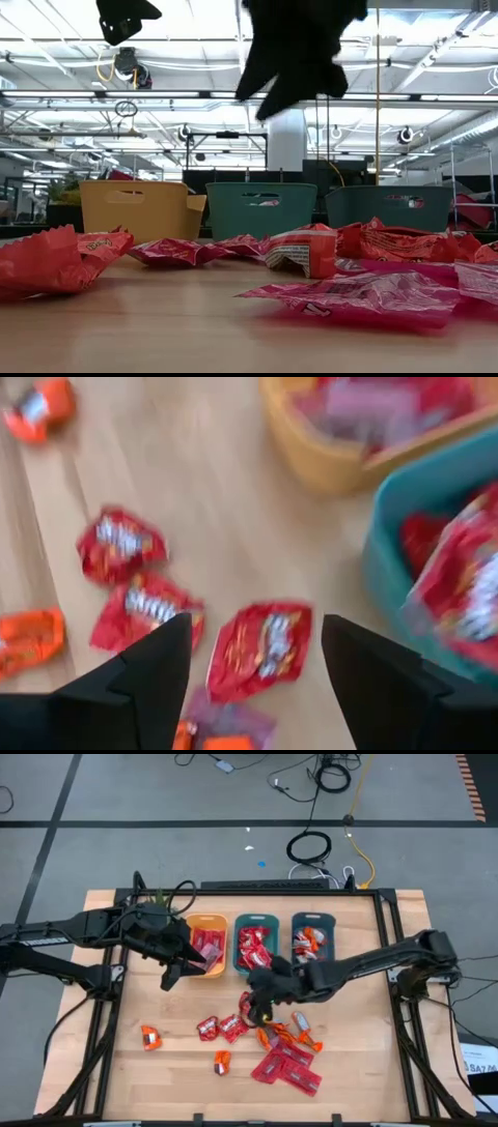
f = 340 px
**Looking at this photo, what's the depth of the red packet @ column 263, row 648 (millimetres)?**
~229 mm

**How far away does the spot at column 435, row 466 sit from the point where this was shot (millimetres)?**
~211 mm

**Tell me which of the spot at column 94, row 444 and the spot at column 353, row 460 is more distant from the lens.**
The spot at column 94, row 444

**What depth does the camera see the spot at column 358, row 727 at (millimetres)?**
~85 mm

**Find the distance between the spot at column 342, row 700 and the camera. In millimetres, please.**
~93 mm

**Give me the depth of the spot at column 268, row 559. In millimetres, please.**
~270 mm

